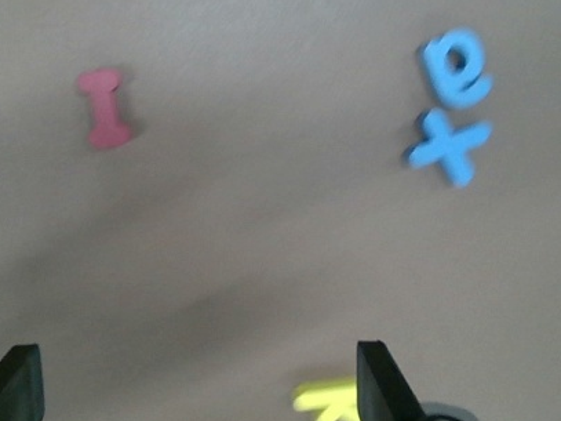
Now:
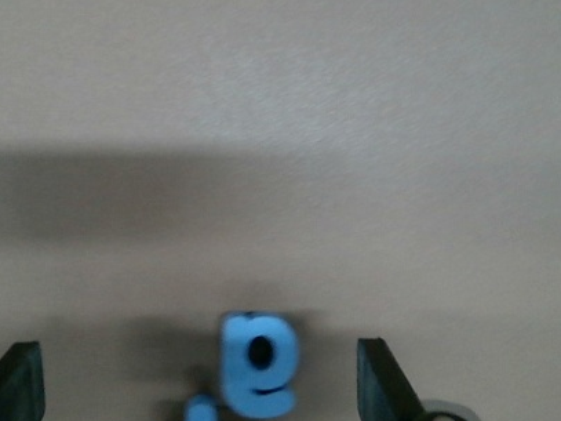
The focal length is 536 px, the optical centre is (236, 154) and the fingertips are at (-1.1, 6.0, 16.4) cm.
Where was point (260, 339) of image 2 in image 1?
[451, 51]
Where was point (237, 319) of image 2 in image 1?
[429, 46]
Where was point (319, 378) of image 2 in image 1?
[504, 58]
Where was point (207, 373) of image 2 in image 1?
[425, 92]
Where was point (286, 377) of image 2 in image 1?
[479, 66]
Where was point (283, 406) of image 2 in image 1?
[485, 87]
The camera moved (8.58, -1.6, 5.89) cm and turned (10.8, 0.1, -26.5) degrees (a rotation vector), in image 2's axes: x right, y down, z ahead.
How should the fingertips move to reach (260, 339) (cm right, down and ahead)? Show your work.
In image 1: (451, 51)
Lens distortion: small
Without the rotation = (451, 51) rotated by (-10.8, -0.1, 26.5) degrees = (450, 256)
Shift in x = 450 − 260 = 190 px
Pixels from centre = 450 − 236 = 214 px
Depth = (focal length × move right − pixels from centre × move ahead) ÷ shift = (536 × 8.58 − 214 × 5.89) ÷ 190 = (4598.88 − 1260.46) ÷ 190 = 3338.42 ÷ 190 = 17.6 cm
Right of the camera = (x − centre x) × depth ÷ focal length = (260 − 236) × 17.6 ÷ 536 = 0.8 cm
Down from the camera = (y − centre y) × depth ÷ focal length = (339 − 154) × 17.6 ÷ 536 = 6.1 cm
Offset = (right, down, depth) − fingertips = (0.8, 6.1, 17.6) − (-1.1, 6.0, 16.4) = (1.9, 0.1, 1.2) cm
Between the fingers? maybe
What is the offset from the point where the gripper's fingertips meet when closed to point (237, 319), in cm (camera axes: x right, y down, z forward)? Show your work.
In image 1: (429, 46)
Lens distortion: small
Without the rotation = (429, 46) rotated by (-10.8, -0.1, 26.5) degrees = (432, 241)
Shift in x = 432 − 237 = 195 px
Pixels from centre = 432 − 236 = 196 px
Depth = (focal length × move right − pixels from centre × move ahead) ÷ shift = (536 × 8.58 − 196 × 5.89) ÷ 195 = (4598.88 − 1154.44) ÷ 195 = 3444.44 ÷ 195 = 17.7 cm
Right of the camera = (x − centre x) × depth ÷ focal length = (237 − 236) × 17.7 ÷ 536 = 0.0 cm
Down from the camera = (y − centre y) × depth ÷ focal length = (319 − 154) × 17.7 ÷ 536 = 5.4 cm
Offset = (right, down, depth) − fingertips = (0.0, 5.4, 17.7) − (-1.1, 6.0, 16.4) = (1.1, -0.6, 1.3) cm
Between the fingers? maybe
